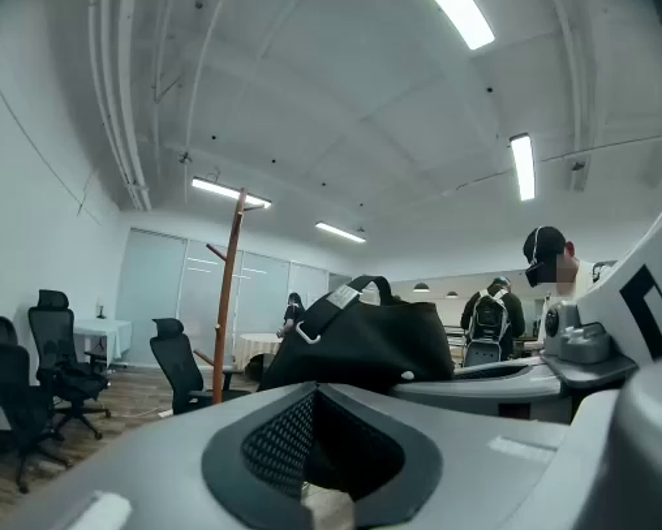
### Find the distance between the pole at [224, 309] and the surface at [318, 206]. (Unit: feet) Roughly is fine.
I'd say 13 ft.

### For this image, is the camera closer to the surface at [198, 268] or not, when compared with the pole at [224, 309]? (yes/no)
no

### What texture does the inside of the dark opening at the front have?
It has a mesh-like pattern of small holes.

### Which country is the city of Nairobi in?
Kenya

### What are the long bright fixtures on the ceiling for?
Lighting the room

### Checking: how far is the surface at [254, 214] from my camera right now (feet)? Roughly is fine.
Depth: 13 ft.

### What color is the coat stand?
Reddish brown

